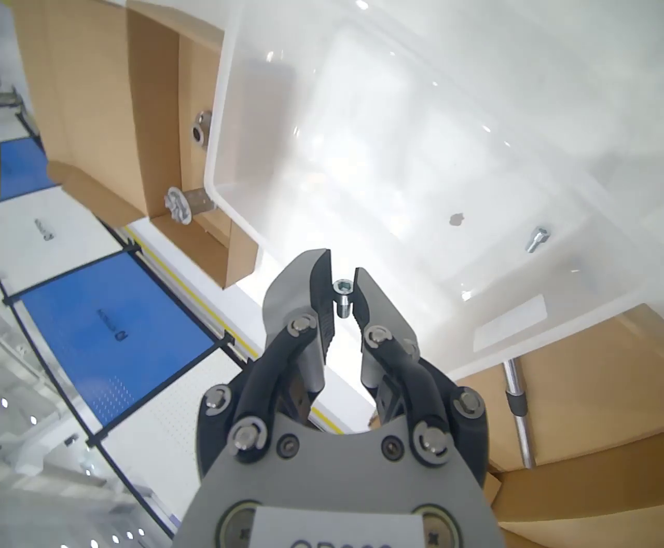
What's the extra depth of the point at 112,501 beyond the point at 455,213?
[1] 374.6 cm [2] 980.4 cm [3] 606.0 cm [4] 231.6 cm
[4] 231.6 cm

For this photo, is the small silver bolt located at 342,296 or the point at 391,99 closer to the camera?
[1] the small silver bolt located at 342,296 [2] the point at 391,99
[1] the small silver bolt located at 342,296

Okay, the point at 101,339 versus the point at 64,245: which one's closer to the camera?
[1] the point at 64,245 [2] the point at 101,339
[2] the point at 101,339

